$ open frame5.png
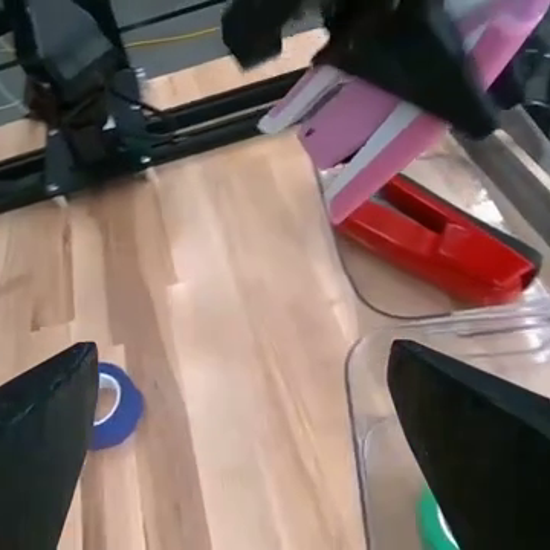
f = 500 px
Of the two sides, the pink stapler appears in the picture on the right.
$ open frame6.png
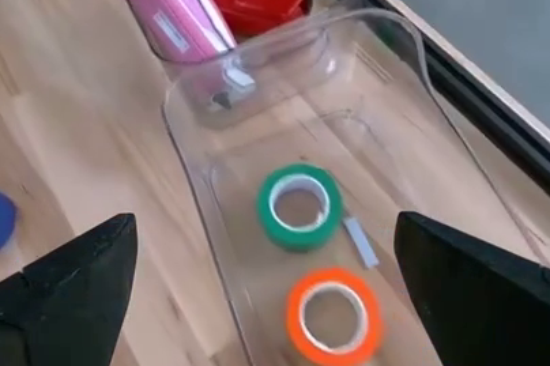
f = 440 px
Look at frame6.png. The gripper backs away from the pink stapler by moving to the right.
